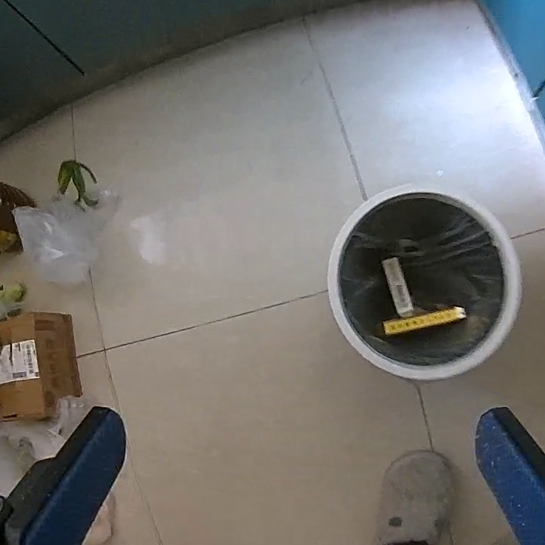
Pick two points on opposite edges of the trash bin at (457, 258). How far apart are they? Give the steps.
True span: about 23.9 cm
Edges: (424, 187), (424, 379)
Span in pixels = 379 - 187 = 192 px
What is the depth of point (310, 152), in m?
0.824
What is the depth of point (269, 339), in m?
0.801
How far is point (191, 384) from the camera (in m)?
0.816
